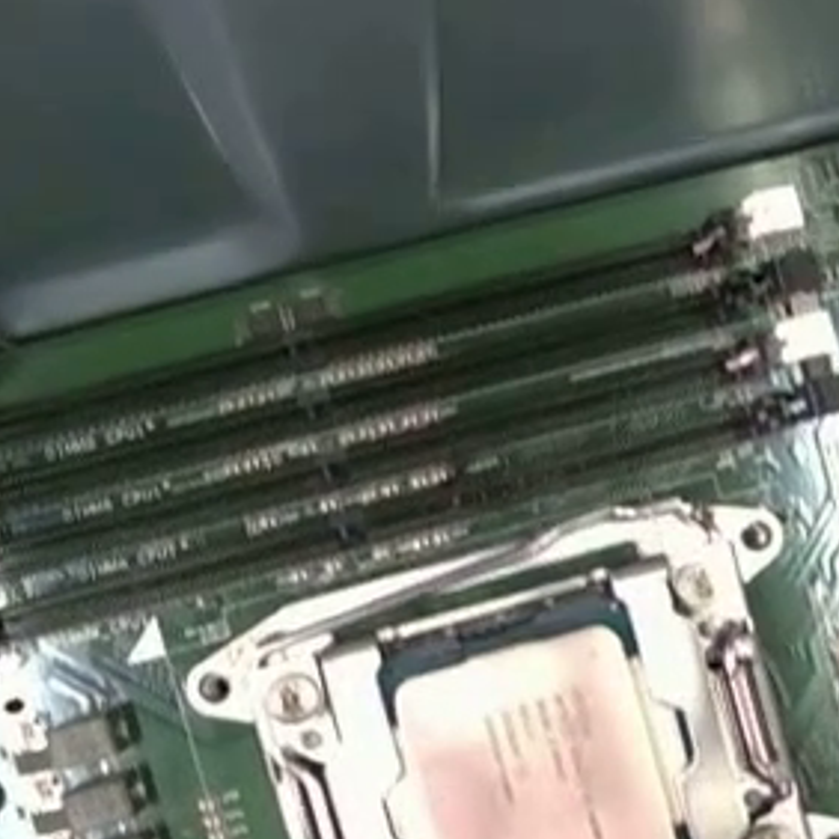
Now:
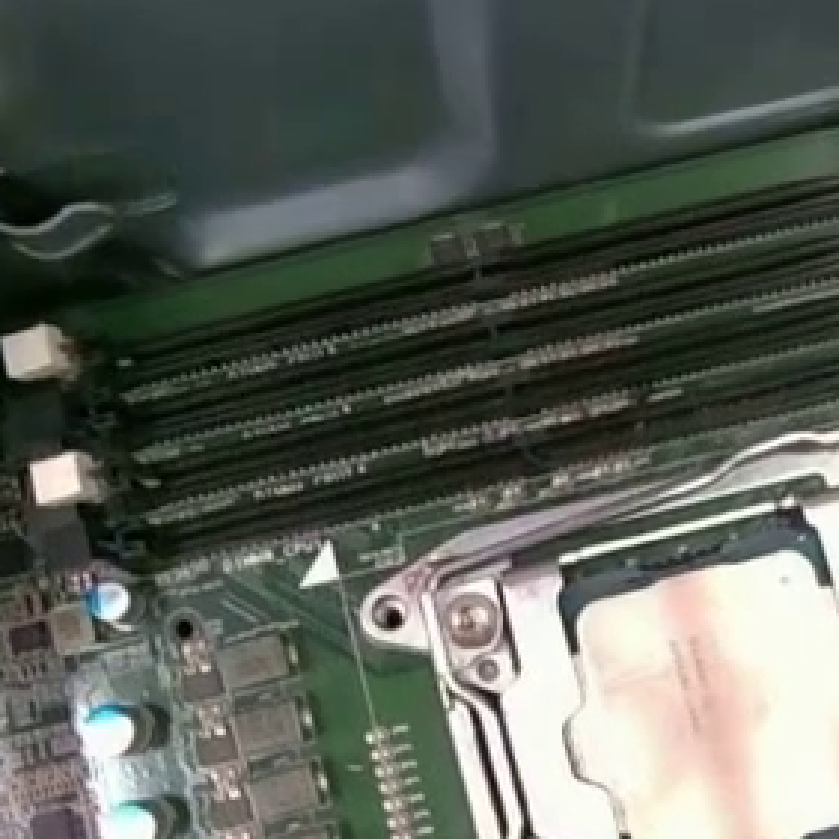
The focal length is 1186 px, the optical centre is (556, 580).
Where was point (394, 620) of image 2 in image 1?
[220, 692]
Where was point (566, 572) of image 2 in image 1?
[384, 648]
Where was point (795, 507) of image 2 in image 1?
[606, 579]
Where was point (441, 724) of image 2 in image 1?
[270, 792]
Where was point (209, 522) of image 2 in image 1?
[32, 605]
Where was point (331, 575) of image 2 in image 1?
[157, 651]
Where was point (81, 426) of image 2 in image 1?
out of view
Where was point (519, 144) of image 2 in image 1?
[327, 223]
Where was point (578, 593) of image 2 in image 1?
[396, 668]
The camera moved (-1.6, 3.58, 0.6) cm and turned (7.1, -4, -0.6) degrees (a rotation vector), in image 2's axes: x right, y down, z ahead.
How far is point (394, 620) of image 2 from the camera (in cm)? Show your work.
In image 1: (220, 692)
Lens distortion: small
With the camera's turn undone = (220, 692) rotated by (-7.1, 4, 0.6) degrees = (300, 836)
Disparity in y = 836 - 620 = 216 px
Pixels from centre = 836 - 580 = 256 px
Depth = (focal length * move down - pixels from centre * move ahead) / disparity = (1186 * 3.58 - 256 * 0.6) / 216 = (4245.88 - 153.6) / 216 = 4092.28 / 216 = 18.9 cm
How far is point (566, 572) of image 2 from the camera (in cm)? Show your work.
In image 1: (384, 648)
Lens distortion: small
With the camera's turn undone = (384, 648) rotated by (-7.1, 4, 0.6) degrees = (465, 795)
Disparity in y = 795 - 572 = 223 px
Pixels from centre = 795 - 580 = 215 px
Depth = (focal length * move down - pixels from centre * move ahead) / disparity = (1186 * 3.58 - 215 * 0.6) / 223 = (4245.88 - 129) / 223 = 4116.88 / 223 = 18.5 cm
